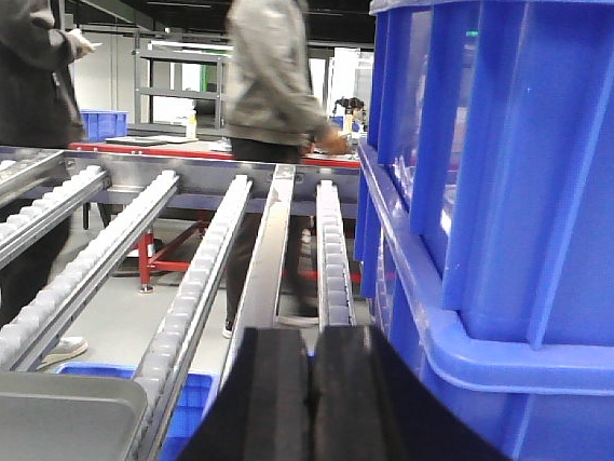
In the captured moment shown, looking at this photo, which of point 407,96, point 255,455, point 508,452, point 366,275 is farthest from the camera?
point 366,275

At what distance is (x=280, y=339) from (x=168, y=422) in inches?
16.03

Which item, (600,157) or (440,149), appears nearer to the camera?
(600,157)

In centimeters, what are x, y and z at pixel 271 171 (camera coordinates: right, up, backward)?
(-7.1, 11.9, -106.5)

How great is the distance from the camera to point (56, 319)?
60.1cm

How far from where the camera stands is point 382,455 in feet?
0.246

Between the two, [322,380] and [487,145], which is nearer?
[322,380]

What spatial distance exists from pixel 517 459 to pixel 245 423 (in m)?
0.242

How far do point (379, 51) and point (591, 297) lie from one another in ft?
1.335

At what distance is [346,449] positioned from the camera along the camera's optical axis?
0.251 ft

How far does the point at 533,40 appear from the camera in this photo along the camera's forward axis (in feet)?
0.685

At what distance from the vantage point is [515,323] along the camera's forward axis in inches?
10.13

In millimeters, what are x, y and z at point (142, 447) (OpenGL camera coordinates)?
(-129, -171, -427)

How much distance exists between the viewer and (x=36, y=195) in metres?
1.017

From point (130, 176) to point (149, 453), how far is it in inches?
28.37

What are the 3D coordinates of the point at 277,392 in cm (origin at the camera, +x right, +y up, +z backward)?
(-0.5, -2.7, -9.0)

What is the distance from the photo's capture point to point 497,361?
0.243m

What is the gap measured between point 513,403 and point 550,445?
0.124 ft

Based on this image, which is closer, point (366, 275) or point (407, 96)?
point (407, 96)

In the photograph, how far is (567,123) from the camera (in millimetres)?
223

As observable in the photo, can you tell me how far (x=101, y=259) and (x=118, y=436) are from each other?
0.361m

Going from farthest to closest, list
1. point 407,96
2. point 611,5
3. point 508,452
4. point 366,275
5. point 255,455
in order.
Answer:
point 366,275
point 407,96
point 508,452
point 611,5
point 255,455

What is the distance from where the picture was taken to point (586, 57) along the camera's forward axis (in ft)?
0.696
